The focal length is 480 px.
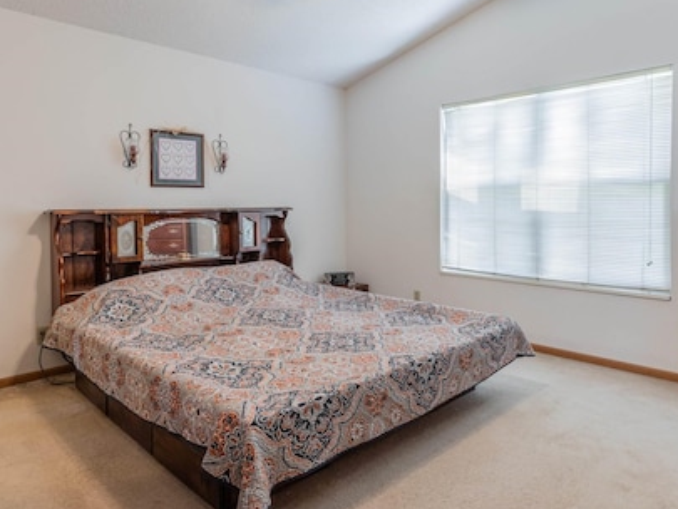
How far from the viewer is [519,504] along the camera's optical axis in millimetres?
2032

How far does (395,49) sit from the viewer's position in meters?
4.55

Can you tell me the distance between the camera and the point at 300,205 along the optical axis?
499 cm

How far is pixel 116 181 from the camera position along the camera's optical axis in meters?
3.71

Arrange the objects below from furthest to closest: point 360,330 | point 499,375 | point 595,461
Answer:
1. point 499,375
2. point 360,330
3. point 595,461

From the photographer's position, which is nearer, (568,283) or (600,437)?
(600,437)

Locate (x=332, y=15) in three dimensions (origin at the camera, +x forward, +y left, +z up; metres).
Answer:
(3.73, 0.05, 1.93)

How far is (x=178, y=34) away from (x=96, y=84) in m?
0.74

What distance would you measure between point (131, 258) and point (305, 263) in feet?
6.33

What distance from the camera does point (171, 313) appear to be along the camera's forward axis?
3167mm

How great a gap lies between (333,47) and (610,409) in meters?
3.56

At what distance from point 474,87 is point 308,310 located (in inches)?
98.2

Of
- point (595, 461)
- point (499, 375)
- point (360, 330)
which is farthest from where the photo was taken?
point (499, 375)

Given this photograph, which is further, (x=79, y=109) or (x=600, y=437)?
(x=79, y=109)

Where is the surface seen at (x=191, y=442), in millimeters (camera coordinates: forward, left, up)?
(1945, 576, -731)

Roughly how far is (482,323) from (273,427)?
1636 mm

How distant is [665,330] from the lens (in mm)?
3327

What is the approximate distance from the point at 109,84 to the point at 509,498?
12.2 ft

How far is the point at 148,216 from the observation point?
372cm

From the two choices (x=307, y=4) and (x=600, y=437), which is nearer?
(x=600, y=437)

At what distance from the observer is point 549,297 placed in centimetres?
392

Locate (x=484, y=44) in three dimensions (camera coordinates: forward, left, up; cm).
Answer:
(407, -128, 186)

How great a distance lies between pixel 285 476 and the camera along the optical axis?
1.80 meters
